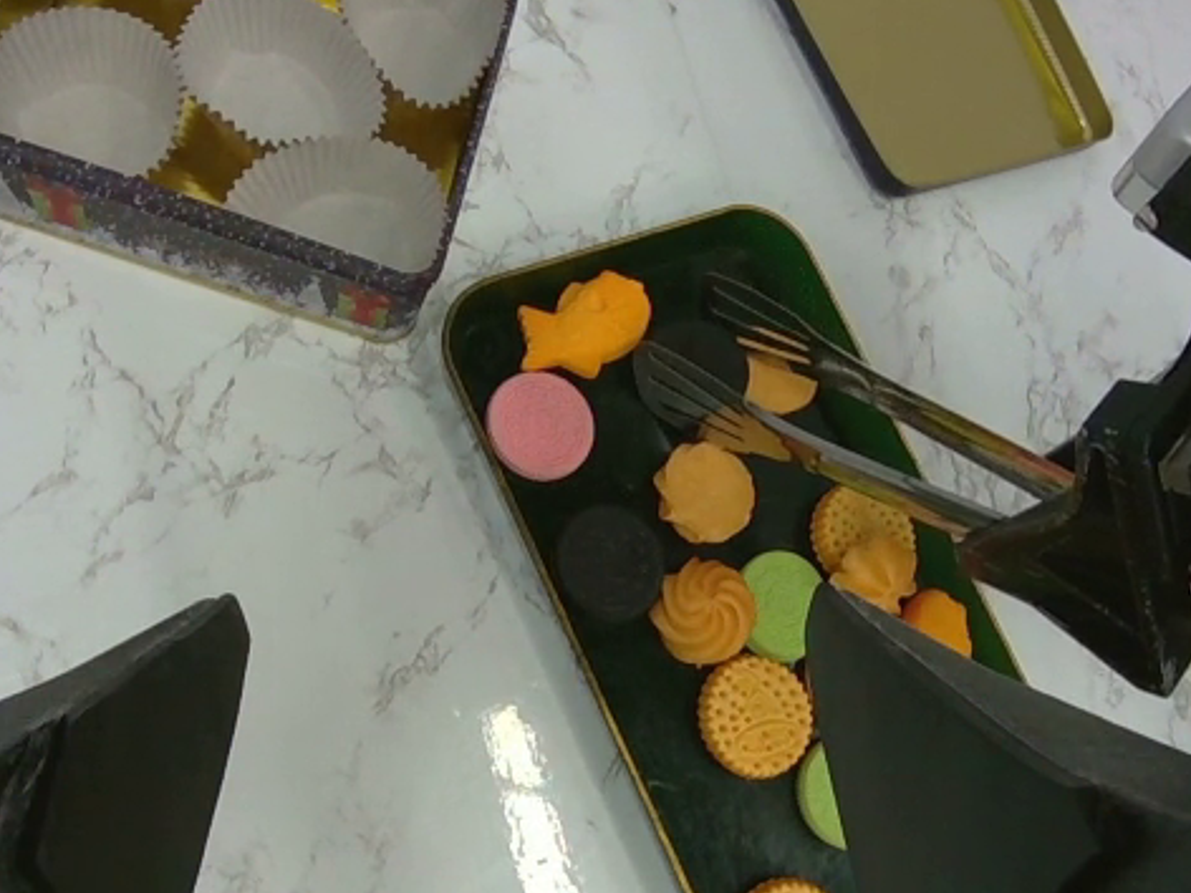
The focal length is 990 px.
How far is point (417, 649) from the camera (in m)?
0.367
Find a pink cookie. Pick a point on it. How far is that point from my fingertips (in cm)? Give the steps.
Where the fingertips would meet: at (520, 618), depth ≈ 14.9 cm
Pink cookie: at (543, 427), depth ≈ 39.4 cm
Forward = object depth − fingertip depth = 39.4 − 14.9 = 24.5 cm
Right of the fingertips ≈ 0.7 cm
Down from the fingertips ≈ -4.5 cm
Total distance = √(forward² + right² + down²) = √(24.5² + 0.7² + (-4.5)²) = 24.9 cm
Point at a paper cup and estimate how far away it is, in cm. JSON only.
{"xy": [82, 81], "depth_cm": 35.7}
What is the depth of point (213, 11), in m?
0.376
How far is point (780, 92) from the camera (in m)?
0.493
